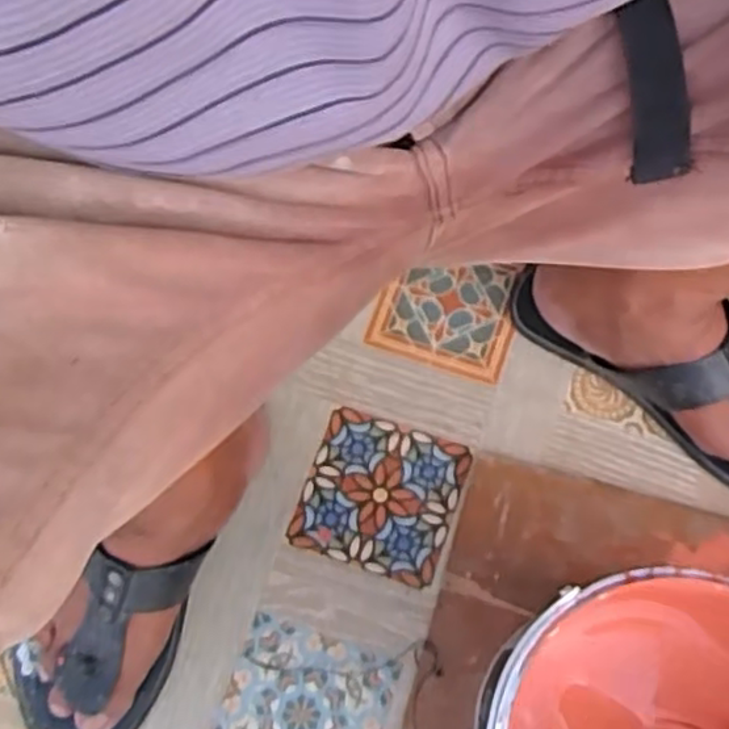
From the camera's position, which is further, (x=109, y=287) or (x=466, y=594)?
(x=466, y=594)

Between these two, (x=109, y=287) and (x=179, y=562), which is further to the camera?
(x=179, y=562)

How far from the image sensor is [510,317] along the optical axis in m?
0.657

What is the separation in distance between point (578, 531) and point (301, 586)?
0.204m

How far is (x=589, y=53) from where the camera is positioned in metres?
0.352

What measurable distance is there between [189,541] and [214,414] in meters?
0.216

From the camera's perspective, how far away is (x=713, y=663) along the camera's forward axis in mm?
437

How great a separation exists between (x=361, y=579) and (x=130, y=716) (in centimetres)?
18.2

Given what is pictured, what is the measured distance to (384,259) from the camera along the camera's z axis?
0.414 m

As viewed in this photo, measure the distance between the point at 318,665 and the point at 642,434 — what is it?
0.293m

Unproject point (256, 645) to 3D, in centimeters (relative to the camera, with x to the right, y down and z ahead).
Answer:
(-7.6, 20.0, 58.8)

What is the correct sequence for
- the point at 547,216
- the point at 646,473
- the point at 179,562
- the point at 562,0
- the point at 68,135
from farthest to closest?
the point at 646,473
the point at 179,562
the point at 547,216
the point at 562,0
the point at 68,135

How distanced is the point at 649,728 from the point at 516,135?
0.334 meters

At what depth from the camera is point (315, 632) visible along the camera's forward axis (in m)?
0.589

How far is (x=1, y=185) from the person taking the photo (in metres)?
0.320

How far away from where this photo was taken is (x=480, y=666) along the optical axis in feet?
1.852

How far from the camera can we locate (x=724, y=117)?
1.137 ft

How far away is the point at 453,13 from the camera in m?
0.297

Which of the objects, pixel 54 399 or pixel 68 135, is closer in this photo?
pixel 68 135

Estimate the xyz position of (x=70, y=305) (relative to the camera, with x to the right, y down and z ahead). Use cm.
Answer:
(-10.8, -2.1, 31.6)

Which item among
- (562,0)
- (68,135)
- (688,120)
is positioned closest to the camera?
(68,135)

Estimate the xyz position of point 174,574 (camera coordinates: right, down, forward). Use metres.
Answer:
(-0.124, 0.139, 0.550)

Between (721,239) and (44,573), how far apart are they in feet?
1.064
